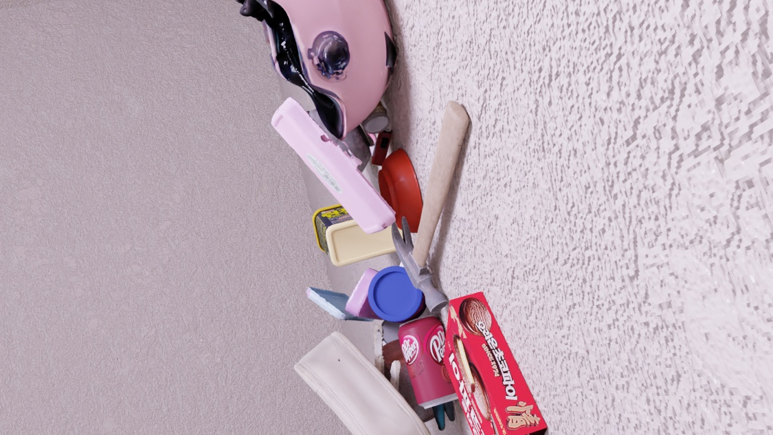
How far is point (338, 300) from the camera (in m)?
0.96
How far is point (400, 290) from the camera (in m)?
0.85
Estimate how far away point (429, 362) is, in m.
0.83
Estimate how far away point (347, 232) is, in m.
0.94
